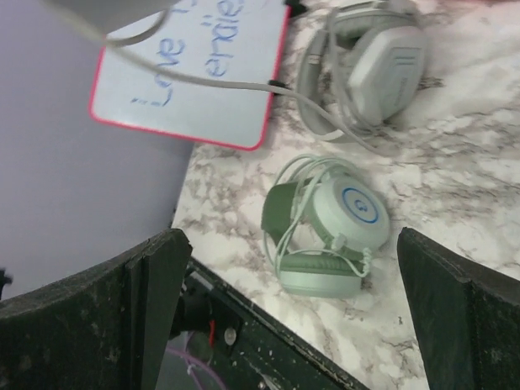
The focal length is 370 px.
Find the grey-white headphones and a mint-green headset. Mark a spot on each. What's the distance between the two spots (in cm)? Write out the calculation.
Grey-white headphones: pixel (374, 28), depth: about 40.9 cm
Mint-green headset: pixel (324, 198), depth: about 40.6 cm
Offset in the image plane: about 20.0 cm
Depth offset = 40.9 - 40.6 = 0.3 cm
Total distance = sqrt(offset in the image plane^2 + depth offset^2) = sqrt(20.0^2 + 0.3^2) = 20.0 cm
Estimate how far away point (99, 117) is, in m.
0.610
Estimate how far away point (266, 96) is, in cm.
63.2
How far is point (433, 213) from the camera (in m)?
0.422
